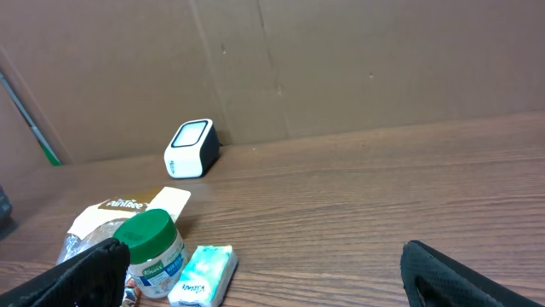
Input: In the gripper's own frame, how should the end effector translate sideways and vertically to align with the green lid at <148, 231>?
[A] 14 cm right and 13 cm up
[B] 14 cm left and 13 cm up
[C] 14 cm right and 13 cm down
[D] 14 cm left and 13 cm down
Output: [D] 14 cm left and 13 cm down
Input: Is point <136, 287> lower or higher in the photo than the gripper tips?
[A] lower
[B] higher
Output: [A] lower
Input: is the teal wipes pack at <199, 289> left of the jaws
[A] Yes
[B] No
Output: [A] Yes
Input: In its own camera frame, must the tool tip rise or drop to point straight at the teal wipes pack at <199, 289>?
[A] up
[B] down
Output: [B] down
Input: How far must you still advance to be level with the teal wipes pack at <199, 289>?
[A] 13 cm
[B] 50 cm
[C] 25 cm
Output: [A] 13 cm
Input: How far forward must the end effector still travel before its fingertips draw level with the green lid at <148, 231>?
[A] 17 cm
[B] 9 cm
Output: [A] 17 cm
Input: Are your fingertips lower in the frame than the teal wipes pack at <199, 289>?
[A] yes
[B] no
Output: [B] no
